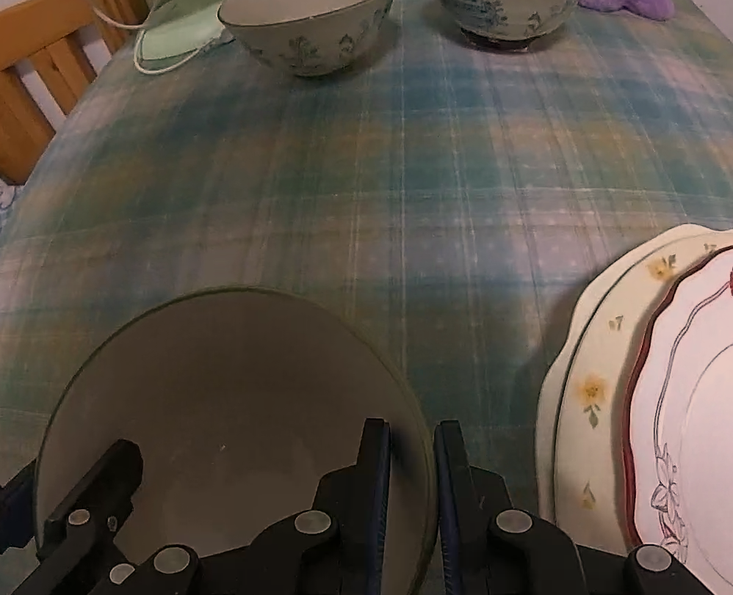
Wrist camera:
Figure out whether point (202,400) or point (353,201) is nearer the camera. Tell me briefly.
Point (202,400) is the nearer one.

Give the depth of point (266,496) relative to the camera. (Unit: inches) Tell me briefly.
Looks like 6.2 inches.

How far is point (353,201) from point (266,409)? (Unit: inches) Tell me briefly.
5.0 inches or so.

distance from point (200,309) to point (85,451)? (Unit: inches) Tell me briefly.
Best guess: 2.6 inches.

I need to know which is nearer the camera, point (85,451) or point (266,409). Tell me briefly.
Point (85,451) is the nearer one.

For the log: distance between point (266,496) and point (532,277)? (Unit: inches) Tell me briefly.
About 6.0 inches.

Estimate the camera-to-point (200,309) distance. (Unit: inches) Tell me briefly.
About 5.8 inches from the camera.

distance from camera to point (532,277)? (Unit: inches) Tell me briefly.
I'd say 8.1 inches.

